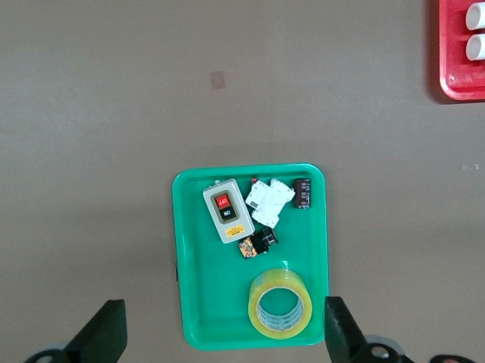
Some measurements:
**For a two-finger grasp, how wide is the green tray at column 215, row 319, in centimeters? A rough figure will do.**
27

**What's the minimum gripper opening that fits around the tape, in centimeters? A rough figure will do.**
11

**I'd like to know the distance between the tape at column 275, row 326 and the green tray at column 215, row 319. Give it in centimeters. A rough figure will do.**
12

